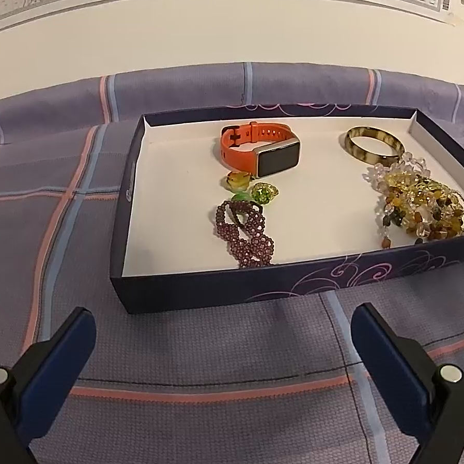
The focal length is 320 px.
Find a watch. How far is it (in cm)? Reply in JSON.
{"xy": [278, 156], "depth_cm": 23.8}
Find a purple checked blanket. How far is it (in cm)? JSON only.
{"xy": [233, 431], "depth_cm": 11.6}
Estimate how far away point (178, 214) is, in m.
0.217
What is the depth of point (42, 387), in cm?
6.4
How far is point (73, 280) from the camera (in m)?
0.175
